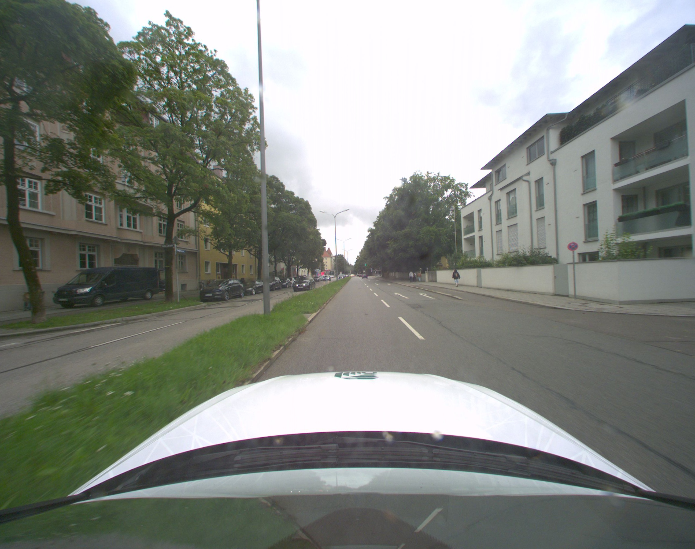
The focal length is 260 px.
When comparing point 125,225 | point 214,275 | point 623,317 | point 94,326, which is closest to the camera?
point 623,317

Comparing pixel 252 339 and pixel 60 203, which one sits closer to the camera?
pixel 252 339

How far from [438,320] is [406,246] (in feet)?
112

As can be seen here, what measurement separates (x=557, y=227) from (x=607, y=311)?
10.4 metres

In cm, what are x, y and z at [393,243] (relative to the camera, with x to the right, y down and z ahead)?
(681, -484, 4280)

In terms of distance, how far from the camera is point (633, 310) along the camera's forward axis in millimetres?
9228

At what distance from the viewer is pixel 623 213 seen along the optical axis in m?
14.2

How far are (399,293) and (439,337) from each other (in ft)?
44.6

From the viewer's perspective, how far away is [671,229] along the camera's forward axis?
11.4 meters

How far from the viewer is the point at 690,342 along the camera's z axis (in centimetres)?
521

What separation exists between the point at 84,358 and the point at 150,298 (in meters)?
17.0

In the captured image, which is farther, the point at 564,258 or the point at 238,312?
the point at 564,258

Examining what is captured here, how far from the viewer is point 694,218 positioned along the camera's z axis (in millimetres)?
10625

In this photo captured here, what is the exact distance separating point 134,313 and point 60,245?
36.4ft

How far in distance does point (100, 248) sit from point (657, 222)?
117 feet

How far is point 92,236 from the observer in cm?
1875

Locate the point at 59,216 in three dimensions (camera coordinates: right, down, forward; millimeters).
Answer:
(-19427, -3668, 17267)

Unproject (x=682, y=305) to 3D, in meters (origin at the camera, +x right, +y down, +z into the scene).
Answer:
(12.04, 1.18, 9.49)

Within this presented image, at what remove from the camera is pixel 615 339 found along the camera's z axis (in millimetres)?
5600

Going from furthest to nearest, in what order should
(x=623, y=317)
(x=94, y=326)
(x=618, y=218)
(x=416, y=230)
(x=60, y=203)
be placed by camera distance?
(x=416, y=230), (x=60, y=203), (x=618, y=218), (x=94, y=326), (x=623, y=317)

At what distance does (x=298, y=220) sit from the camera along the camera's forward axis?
3222 cm

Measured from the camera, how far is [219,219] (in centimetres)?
1951
